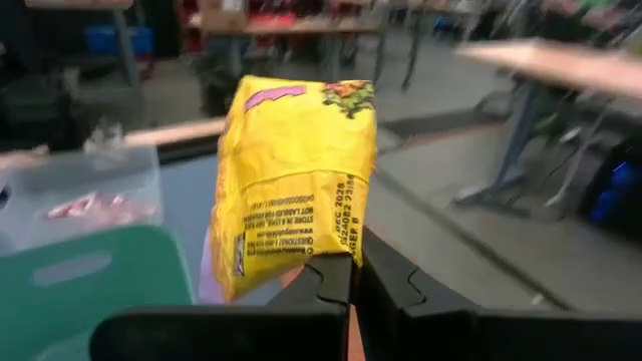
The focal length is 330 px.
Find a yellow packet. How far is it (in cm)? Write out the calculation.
Pixel: (297, 153)
Edge pixels: (285, 271), (303, 82)
Span in the image = √((303 − 285)² + (271 − 82)²) = 190 px
True span ≈ 5.9 cm
Depth = focal length × true span ÷ span in the image = 330 × 5.9 ÷ 190 = 10.2 cm
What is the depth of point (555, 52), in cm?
185.0
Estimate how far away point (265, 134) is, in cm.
10.0
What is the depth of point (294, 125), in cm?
9.9
